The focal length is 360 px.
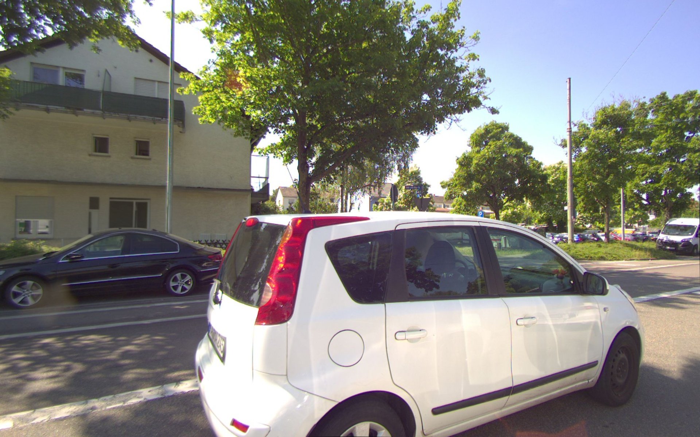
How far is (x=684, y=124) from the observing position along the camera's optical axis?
1075 inches

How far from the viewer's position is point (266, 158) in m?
20.0

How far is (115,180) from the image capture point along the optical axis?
53.2 feet

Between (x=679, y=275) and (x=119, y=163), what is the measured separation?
21808 mm

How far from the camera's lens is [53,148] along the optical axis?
15360 mm

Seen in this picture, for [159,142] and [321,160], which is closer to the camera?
[321,160]

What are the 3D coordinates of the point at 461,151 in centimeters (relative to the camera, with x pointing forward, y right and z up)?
(2781, 838, 522)

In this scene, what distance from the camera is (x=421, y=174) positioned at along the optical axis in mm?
46365

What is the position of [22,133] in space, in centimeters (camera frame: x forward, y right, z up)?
(1496, -1375, 352)

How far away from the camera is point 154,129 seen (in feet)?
55.1

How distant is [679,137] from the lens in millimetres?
28331

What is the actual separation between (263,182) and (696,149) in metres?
32.4

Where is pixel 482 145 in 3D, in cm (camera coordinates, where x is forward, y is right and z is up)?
(2627, 954, 530)

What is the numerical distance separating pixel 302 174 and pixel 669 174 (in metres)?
27.5

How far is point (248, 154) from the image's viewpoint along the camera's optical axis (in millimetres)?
18775

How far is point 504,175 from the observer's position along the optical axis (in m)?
29.3

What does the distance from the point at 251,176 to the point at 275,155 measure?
4.02 meters

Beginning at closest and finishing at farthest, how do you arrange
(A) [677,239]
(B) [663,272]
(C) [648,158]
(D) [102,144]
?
1. (B) [663,272]
2. (D) [102,144]
3. (A) [677,239]
4. (C) [648,158]

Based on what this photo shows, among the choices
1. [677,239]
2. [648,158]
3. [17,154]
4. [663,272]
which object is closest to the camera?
[663,272]

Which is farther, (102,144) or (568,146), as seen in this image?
(568,146)

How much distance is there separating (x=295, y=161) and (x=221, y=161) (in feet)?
22.0

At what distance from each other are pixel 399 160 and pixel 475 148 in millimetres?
7385

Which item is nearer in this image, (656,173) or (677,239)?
(677,239)
